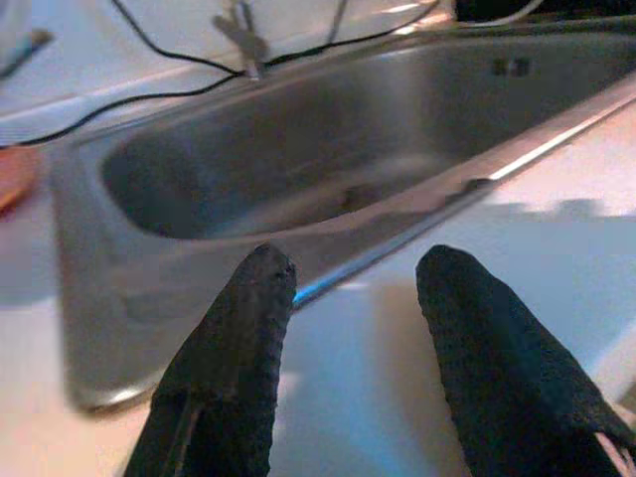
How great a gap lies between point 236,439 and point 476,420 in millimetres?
39

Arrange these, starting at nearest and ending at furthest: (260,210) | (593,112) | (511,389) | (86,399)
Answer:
(511,389) → (86,399) → (593,112) → (260,210)

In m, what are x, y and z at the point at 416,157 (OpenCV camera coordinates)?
(0.150, -0.132, 0.609)

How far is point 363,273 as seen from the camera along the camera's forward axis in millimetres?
143

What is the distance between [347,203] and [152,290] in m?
0.425

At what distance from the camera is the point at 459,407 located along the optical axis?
73mm

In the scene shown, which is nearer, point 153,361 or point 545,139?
point 153,361

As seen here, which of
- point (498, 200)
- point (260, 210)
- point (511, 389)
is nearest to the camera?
point (511, 389)

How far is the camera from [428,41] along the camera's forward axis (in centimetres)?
56.7

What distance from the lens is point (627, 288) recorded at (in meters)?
0.115

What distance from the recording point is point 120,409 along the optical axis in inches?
4.54

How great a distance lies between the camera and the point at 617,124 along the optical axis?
220 millimetres

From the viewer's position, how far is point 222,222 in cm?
51.0

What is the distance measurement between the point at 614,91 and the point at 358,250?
0.692 ft

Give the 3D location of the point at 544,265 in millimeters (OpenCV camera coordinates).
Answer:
(75, 7, 132)

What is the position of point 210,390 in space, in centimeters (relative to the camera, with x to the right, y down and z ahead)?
(-1.6, 2.2, 6.1)

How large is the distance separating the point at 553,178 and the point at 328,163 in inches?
16.61

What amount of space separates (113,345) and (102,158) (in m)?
0.296

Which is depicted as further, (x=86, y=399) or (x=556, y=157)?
(x=556, y=157)

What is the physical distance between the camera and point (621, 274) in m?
0.121

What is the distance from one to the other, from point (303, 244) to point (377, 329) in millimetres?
52

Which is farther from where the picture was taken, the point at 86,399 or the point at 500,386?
the point at 86,399

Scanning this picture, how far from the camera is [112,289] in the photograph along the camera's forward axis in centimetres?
16.9
